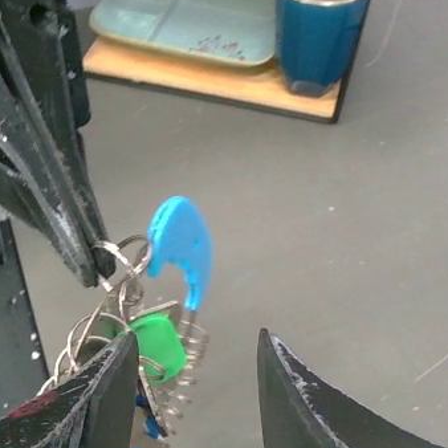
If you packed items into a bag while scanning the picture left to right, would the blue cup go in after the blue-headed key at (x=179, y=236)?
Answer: yes
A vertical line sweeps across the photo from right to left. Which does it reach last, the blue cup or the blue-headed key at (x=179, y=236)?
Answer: the blue-headed key
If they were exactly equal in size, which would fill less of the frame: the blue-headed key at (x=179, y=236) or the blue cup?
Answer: the blue cup
